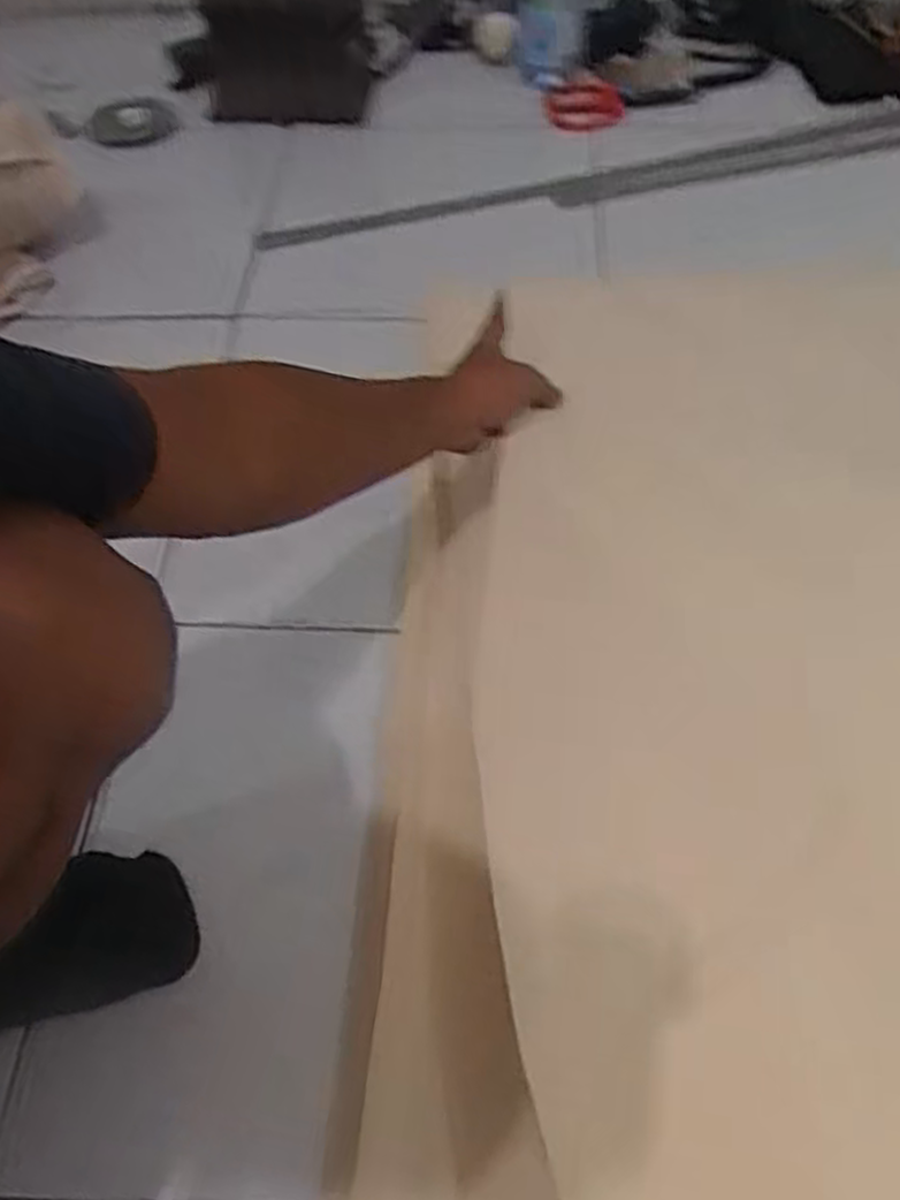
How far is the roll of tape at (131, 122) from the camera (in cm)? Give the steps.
Opposite edges: (84, 130), (178, 117)
True span ≈ 12.3 cm
Span in the image = √((178 - 84)² + (130 - 117)²) = 95 px
Focal length ≈ 890 px
Distance from the camera = focal length · true span / span in the image = 890 · 12.3 / 95 = 115.2 cm
